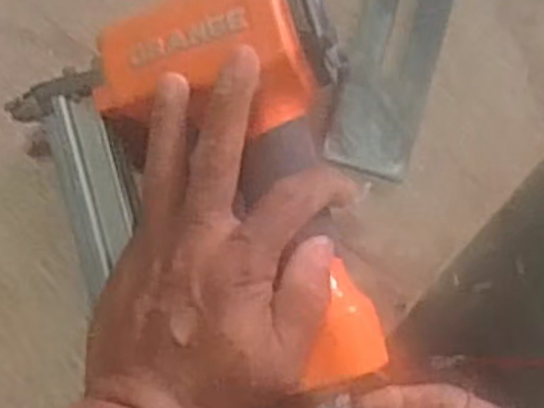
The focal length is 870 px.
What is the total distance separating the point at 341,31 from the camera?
0.444 meters

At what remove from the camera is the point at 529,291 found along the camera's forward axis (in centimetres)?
114.0

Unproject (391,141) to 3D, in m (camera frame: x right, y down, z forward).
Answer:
(0.060, -0.031, 0.432)

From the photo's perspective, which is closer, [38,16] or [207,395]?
[207,395]

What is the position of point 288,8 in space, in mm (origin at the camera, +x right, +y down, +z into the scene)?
(8, -88, 391)

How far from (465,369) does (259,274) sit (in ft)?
2.761

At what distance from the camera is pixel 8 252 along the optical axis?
0.475 m

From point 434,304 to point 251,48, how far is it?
0.838m

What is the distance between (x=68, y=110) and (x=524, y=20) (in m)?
0.230

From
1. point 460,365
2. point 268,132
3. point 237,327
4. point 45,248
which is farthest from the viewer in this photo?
point 460,365

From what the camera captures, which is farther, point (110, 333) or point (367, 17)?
point (367, 17)

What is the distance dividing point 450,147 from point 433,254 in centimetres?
5.4

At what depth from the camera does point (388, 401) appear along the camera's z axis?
1.387 ft

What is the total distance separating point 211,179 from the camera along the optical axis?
38.0 centimetres

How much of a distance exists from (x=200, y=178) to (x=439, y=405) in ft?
0.518

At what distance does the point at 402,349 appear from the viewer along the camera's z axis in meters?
1.157

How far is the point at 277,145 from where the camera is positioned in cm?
40.5

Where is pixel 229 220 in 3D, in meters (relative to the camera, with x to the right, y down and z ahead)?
(-0.018, 0.007, 0.385)

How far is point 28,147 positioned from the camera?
0.474 m

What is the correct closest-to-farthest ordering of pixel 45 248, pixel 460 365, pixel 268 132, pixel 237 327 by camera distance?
pixel 237 327, pixel 268 132, pixel 45 248, pixel 460 365

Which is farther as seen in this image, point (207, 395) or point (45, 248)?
point (45, 248)

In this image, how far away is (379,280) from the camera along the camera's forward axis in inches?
16.81
